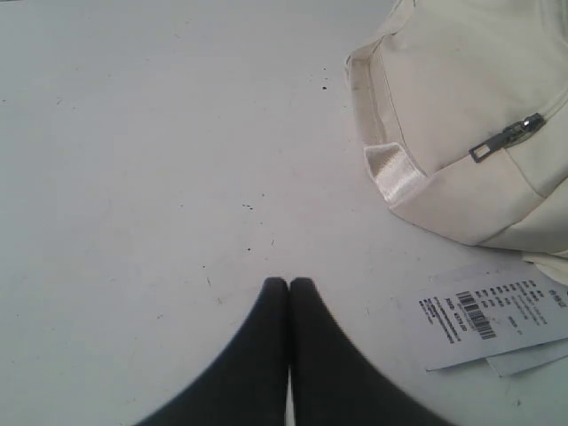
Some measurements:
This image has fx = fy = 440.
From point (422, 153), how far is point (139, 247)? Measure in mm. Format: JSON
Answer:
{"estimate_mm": 200}
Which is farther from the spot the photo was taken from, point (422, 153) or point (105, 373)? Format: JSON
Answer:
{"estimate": "point (422, 153)"}
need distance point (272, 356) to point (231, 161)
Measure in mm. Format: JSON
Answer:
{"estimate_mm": 297}
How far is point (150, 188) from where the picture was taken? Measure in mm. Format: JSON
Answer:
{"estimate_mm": 347}
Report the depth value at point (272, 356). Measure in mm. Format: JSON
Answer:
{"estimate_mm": 79}
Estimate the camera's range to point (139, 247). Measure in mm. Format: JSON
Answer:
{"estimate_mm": 303}
